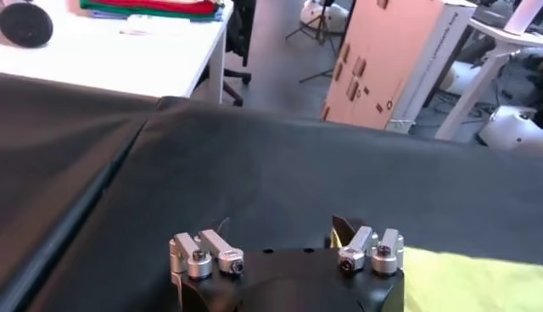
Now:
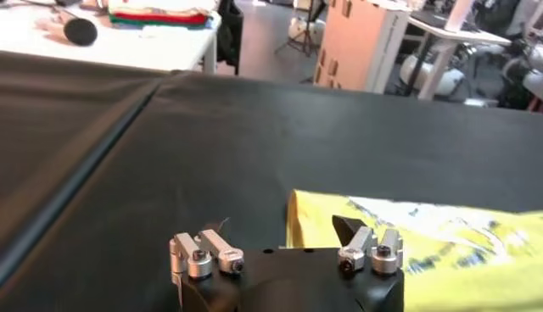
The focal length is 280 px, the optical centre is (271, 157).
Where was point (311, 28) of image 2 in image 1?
[327, 13]
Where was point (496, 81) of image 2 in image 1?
[527, 82]
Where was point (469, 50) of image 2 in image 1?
[514, 52]
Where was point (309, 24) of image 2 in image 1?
[325, 8]
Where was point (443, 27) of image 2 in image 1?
[502, 27]
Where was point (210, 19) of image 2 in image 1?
[221, 7]
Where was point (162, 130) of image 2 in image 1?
[133, 255]
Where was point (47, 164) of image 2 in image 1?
out of view
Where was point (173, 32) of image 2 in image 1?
[170, 26]
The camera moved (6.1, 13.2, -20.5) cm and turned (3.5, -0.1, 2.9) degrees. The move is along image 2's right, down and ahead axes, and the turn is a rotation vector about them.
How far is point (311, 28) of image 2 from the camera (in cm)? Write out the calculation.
In image 1: (327, 13)
Lens distortion: small
Without the rotation = (327, 13) rotated by (-3.5, 0.1, -2.9) degrees = (319, 31)
Disparity in x = 319 − 311 = 8 px, too small to triangulate
Estimated depth ≈ 350.7 cm
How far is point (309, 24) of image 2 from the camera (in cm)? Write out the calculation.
In image 1: (325, 8)
Lens distortion: small
Without the rotation = (325, 8) rotated by (-3.5, 0.1, -2.9) degrees = (317, 27)
Disparity in x = 317 − 309 = 8 px, too small to triangulate
Estimated depth ≈ 347.6 cm
